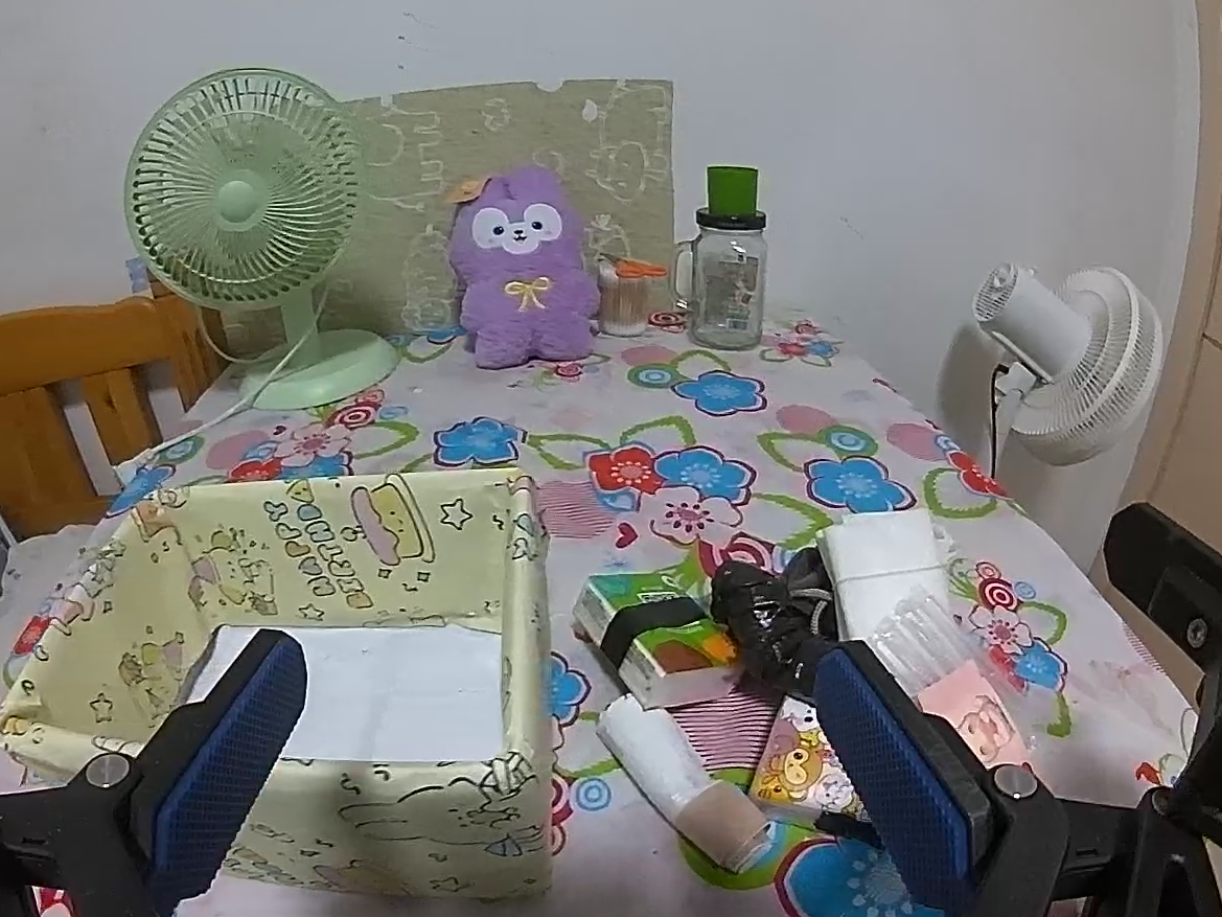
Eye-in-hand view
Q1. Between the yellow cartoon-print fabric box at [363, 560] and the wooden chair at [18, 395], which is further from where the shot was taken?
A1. the wooden chair

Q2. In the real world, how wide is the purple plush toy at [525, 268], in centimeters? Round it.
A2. 13 centimeters

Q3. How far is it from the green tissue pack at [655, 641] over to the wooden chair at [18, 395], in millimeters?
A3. 917 millimeters

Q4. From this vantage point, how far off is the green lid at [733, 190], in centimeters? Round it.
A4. 57 centimeters

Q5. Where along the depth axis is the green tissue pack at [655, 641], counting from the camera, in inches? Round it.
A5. 11 inches

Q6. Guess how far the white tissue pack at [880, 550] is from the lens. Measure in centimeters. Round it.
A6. 28 centimeters

